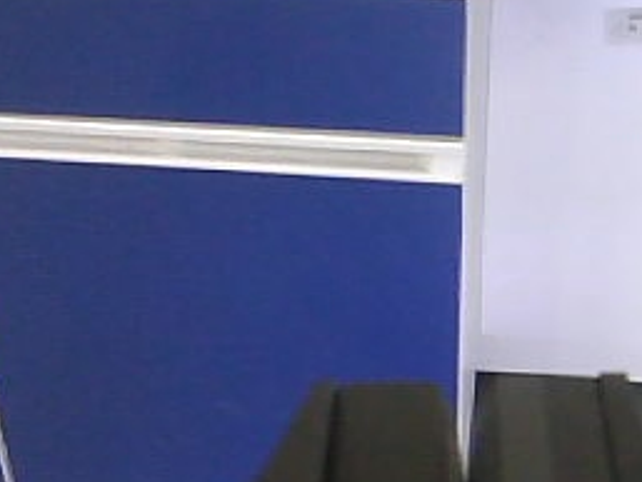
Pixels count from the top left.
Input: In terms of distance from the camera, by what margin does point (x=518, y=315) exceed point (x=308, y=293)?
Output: Something like 365 millimetres.
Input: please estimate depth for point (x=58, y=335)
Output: Looks like 1034 millimetres.
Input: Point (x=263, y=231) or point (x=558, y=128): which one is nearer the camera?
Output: Point (x=263, y=231) is the nearer one.
